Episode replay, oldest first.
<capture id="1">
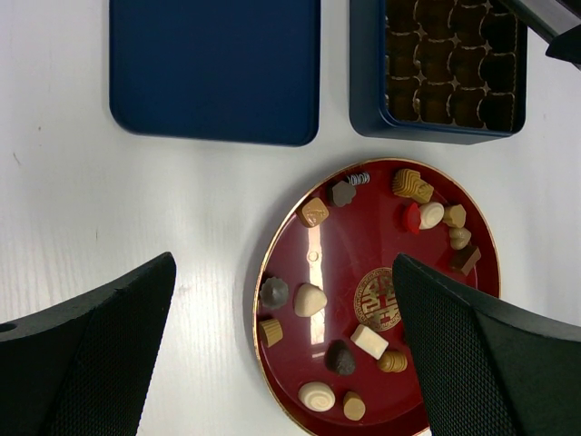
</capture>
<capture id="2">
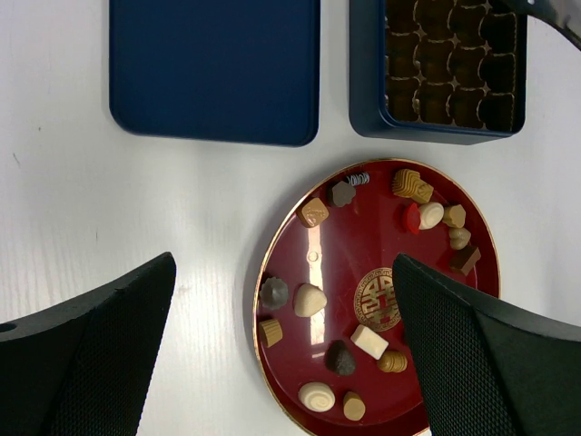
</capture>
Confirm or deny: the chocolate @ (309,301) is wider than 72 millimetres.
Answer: no
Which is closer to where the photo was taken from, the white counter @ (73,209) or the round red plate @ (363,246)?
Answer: the white counter
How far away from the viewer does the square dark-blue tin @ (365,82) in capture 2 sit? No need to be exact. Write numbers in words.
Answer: three hundred forty-three millimetres
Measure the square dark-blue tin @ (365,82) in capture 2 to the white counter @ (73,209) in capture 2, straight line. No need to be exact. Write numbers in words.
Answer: two hundred eighty-four millimetres
